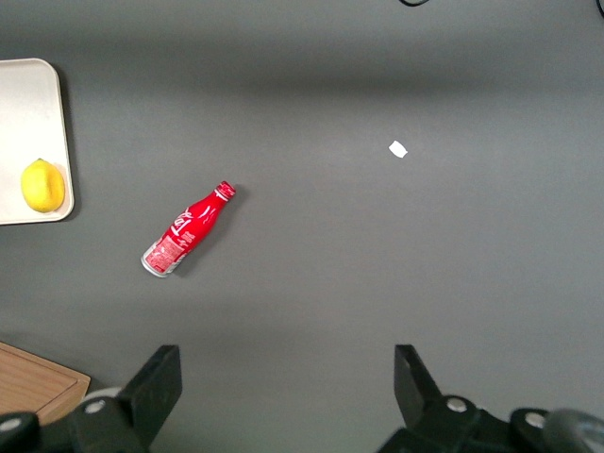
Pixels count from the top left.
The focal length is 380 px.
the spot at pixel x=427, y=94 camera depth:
575mm
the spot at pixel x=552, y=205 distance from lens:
594mm
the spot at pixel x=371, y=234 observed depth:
597mm
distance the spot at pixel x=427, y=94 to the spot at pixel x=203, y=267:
443mm
